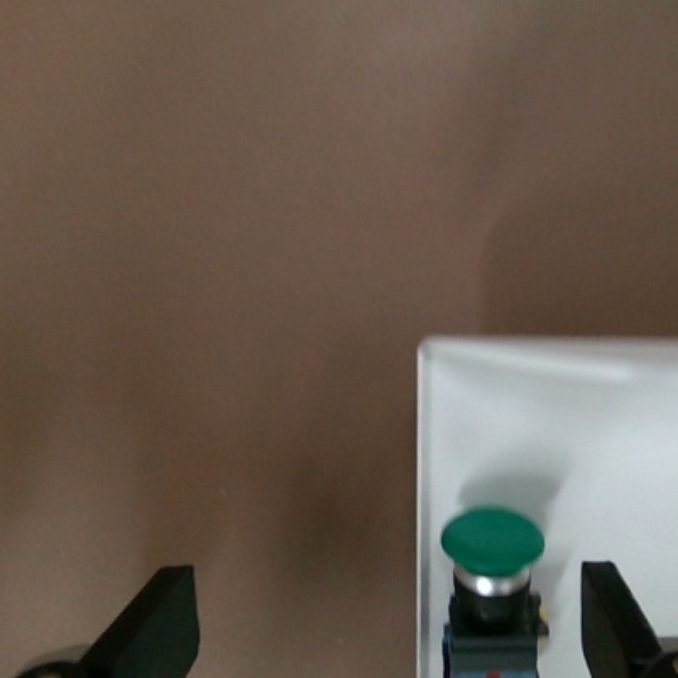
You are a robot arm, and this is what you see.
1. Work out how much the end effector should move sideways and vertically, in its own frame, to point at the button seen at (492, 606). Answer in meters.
Right by 0.032 meters and down by 0.040 meters
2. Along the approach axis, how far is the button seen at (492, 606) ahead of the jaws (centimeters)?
5.5 centimeters
